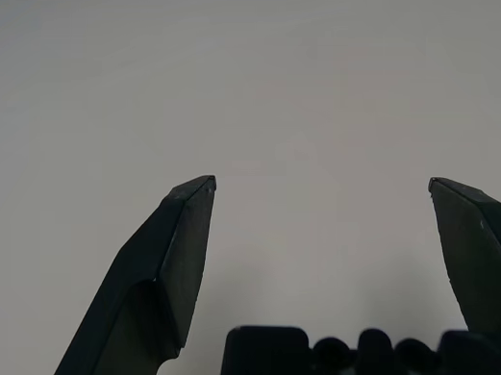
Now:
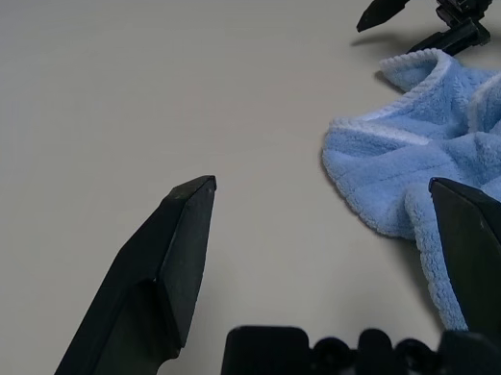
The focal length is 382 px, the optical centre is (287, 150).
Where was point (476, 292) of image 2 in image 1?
on the gripper
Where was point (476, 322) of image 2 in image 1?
on the gripper
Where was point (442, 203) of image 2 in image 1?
on the gripper
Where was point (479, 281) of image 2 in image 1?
on the gripper
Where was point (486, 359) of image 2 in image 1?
on the gripper
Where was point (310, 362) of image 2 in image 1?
on the gripper
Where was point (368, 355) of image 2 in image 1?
on the gripper
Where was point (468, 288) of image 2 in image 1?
on the gripper
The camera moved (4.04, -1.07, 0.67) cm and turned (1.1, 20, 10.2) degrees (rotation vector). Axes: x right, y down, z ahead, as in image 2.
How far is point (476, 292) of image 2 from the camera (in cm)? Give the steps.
Same point in image 1: it moves with the camera, so can't triangulate
Depth by eye ~ 9.0 cm
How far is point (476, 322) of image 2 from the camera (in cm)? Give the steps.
Same point in image 1: it moves with the camera, so can't triangulate
Depth by eye ~ 8.8 cm
